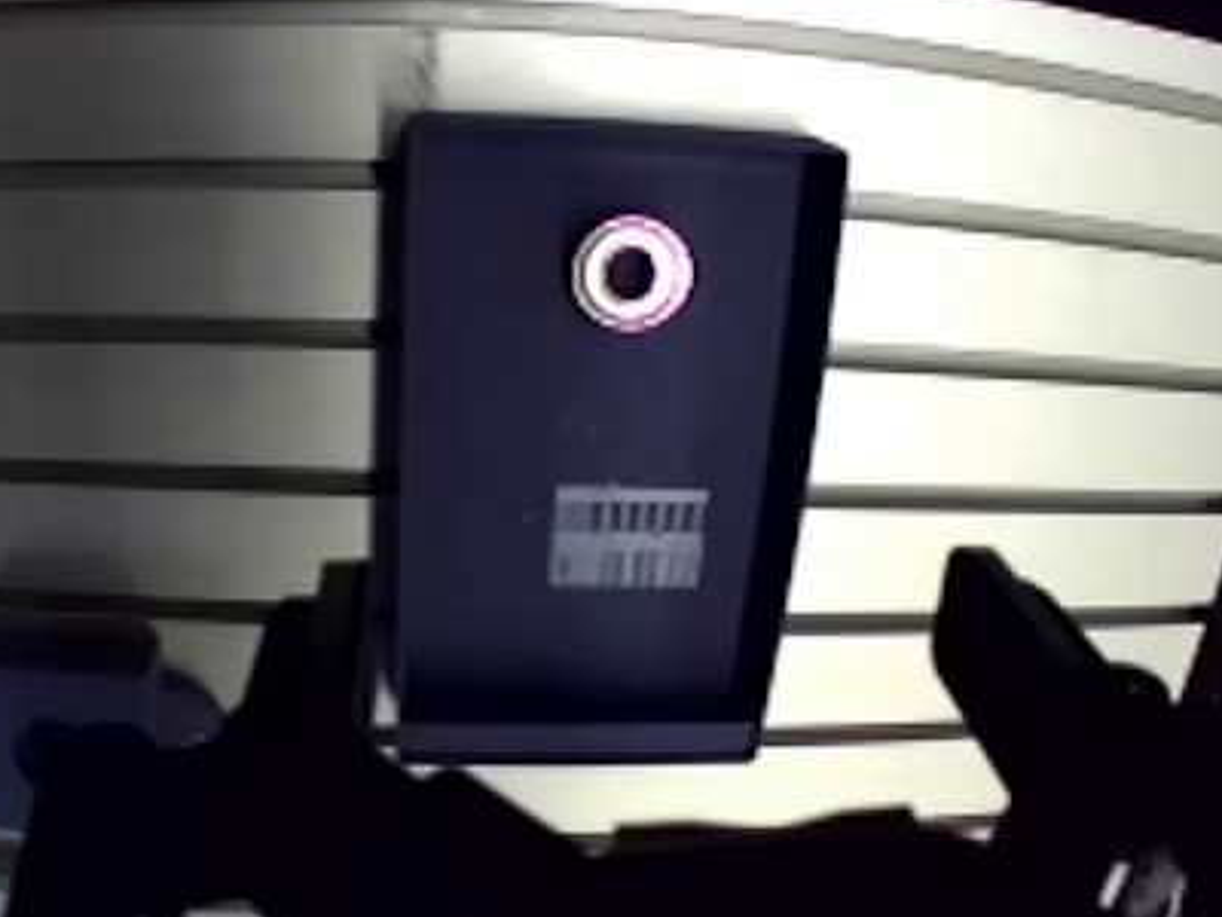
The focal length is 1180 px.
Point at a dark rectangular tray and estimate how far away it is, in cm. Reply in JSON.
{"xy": [465, 447], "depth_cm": 36.9}
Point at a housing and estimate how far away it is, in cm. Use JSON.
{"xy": [53, 701], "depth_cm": 38.2}
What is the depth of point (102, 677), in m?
0.378
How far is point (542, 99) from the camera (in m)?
0.335
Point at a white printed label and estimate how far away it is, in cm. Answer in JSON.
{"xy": [633, 536], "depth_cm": 38.2}
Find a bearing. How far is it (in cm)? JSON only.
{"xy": [633, 270], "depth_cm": 34.5}
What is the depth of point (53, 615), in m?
0.399
